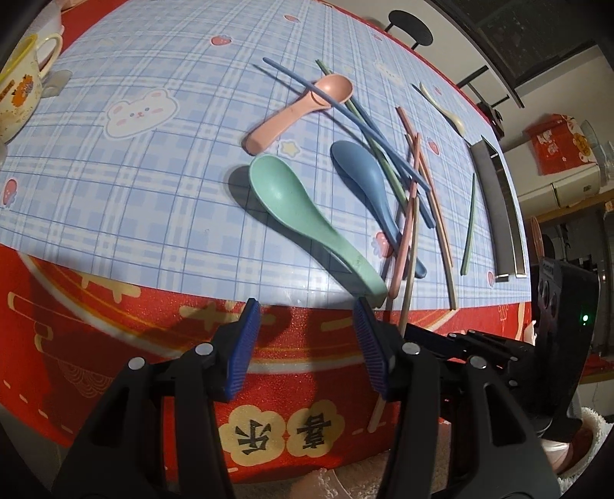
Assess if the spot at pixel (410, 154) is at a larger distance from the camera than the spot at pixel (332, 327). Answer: yes
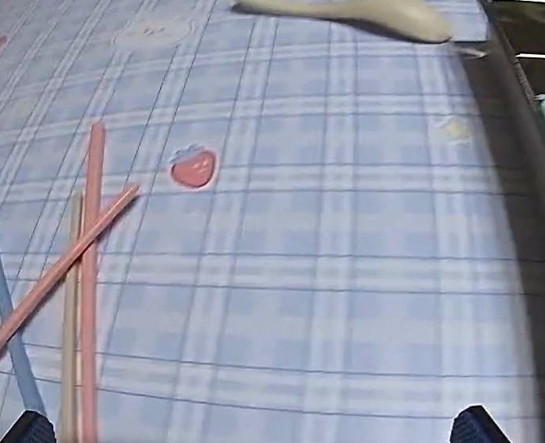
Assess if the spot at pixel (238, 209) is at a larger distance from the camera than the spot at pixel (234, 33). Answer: no
